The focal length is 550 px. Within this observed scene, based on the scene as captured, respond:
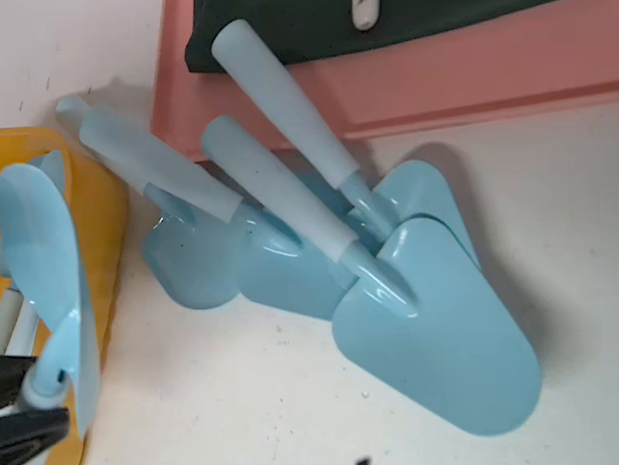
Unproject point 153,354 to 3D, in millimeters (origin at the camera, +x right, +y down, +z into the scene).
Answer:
(-102, 73, 348)

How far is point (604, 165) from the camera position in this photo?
0.256 meters

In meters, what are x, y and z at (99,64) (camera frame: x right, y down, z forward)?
(-0.177, -0.132, 0.427)

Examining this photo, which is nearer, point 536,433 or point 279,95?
point 536,433

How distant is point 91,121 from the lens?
29.1cm

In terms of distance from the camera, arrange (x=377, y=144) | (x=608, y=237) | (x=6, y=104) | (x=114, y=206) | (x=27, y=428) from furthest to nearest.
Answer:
(x=6, y=104) → (x=114, y=206) → (x=377, y=144) → (x=608, y=237) → (x=27, y=428)

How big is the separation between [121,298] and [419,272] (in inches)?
8.17

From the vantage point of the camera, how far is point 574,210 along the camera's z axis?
0.846 ft

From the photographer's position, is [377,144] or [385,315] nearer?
[385,315]

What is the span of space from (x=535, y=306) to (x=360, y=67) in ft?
0.473

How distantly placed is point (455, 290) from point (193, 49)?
216mm

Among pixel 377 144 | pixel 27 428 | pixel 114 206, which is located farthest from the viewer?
pixel 114 206

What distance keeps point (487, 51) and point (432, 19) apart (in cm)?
3.1

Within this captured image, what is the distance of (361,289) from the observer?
11.05 inches

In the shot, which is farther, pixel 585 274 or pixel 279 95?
pixel 279 95

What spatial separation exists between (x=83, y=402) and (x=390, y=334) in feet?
0.467

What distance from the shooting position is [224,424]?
1.040 ft

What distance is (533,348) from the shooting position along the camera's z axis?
0.843 ft

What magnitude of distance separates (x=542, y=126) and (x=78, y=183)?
0.839 feet

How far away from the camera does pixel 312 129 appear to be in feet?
0.932

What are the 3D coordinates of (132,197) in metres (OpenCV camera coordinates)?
(-0.129, -0.024, 0.380)

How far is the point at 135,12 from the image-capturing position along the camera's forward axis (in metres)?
0.416

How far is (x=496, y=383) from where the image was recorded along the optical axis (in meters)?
0.237
